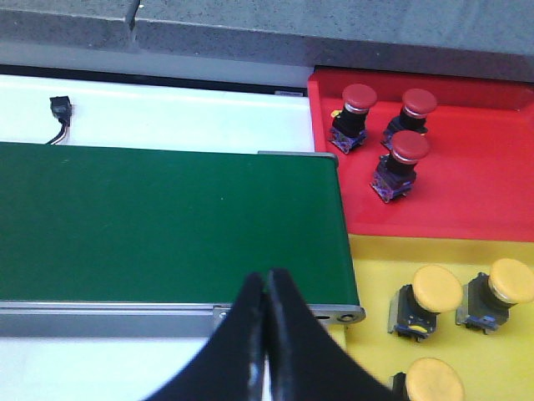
Cropping away the half of the image with the part of the yellow tray at (494, 363), which half would be kept, left or right? left
Which way should the gripper drift, left or right, to steer clear of the red tray at (473, 188)? left
